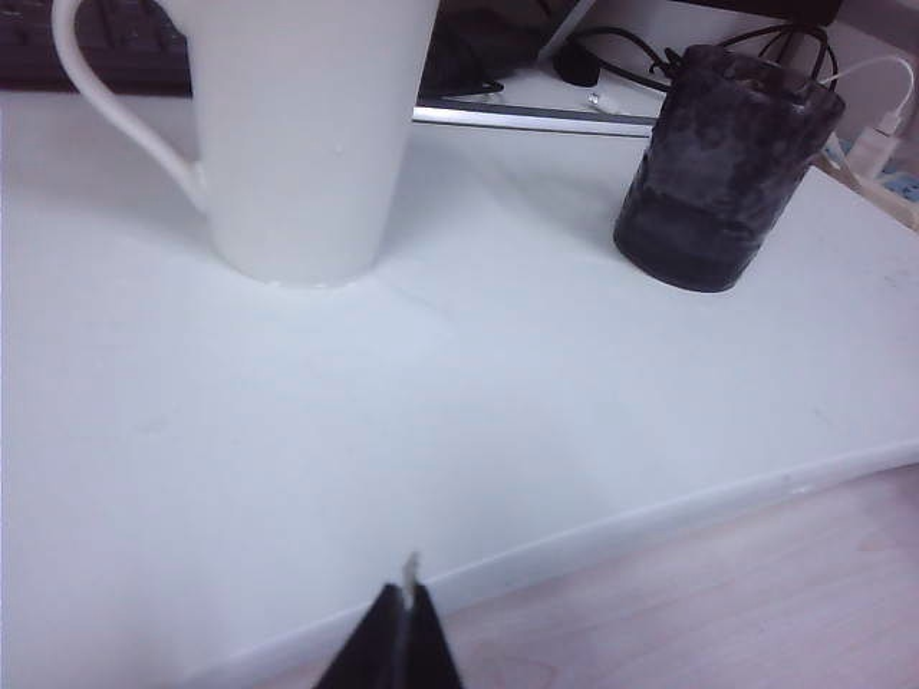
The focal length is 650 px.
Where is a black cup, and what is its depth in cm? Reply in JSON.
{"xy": [725, 164], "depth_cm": 28.8}
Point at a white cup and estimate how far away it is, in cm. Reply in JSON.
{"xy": [309, 129], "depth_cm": 21.6}
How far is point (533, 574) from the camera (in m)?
0.19
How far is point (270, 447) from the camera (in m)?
0.20
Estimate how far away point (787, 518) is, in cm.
23.4
